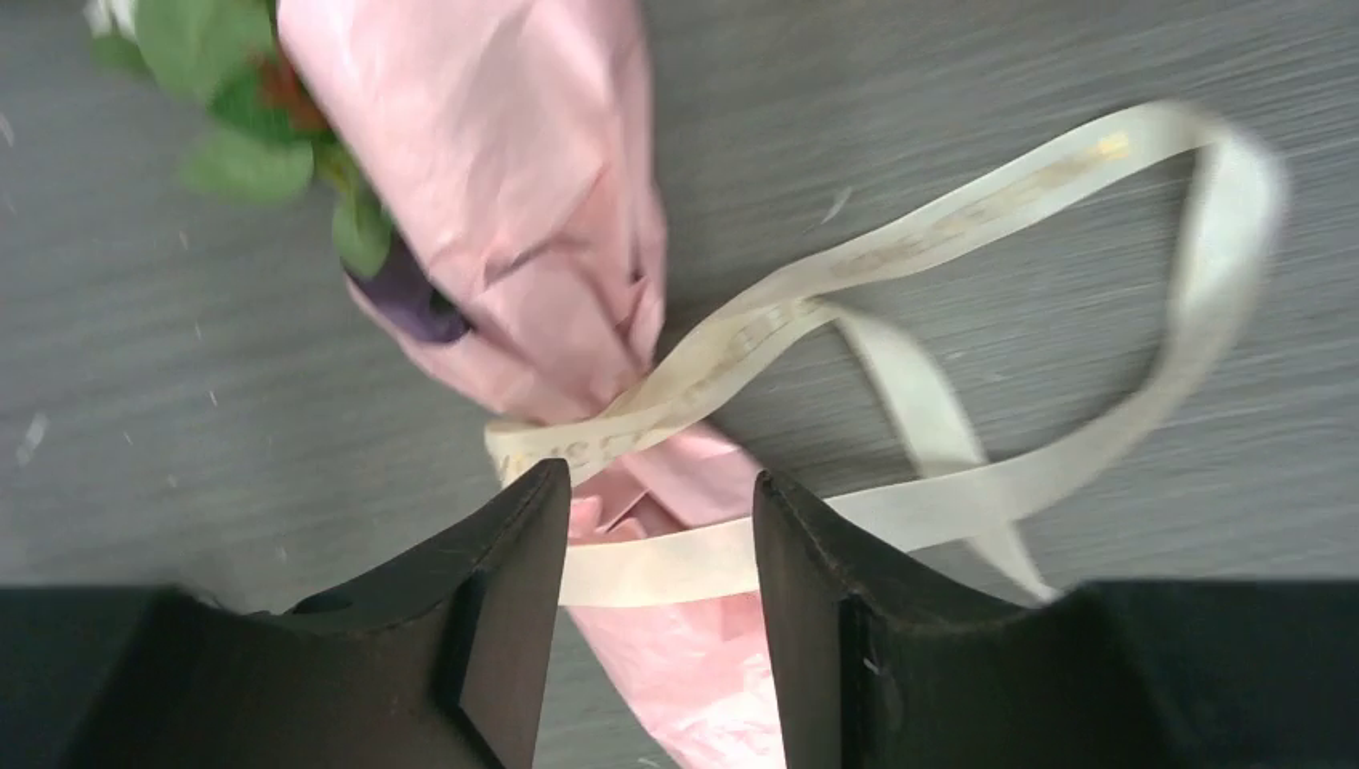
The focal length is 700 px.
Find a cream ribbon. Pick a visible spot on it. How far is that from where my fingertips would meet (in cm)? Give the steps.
Where the fingertips would meet: at (657, 477), depth ≈ 14.9 cm
Cream ribbon: at (970, 497), depth ≈ 27.3 cm
Ahead = object depth − fingertip depth = 27.3 − 14.9 = 12.4 cm
Right of the fingertips ≈ 12.1 cm
Down from the fingertips ≈ 2.3 cm
Distance = √(ahead² + right² + down²) = √(12.4² + 12.1² + 2.3²) = 17.5 cm
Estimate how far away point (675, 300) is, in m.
0.263
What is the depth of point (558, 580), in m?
0.134
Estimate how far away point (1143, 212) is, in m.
0.249
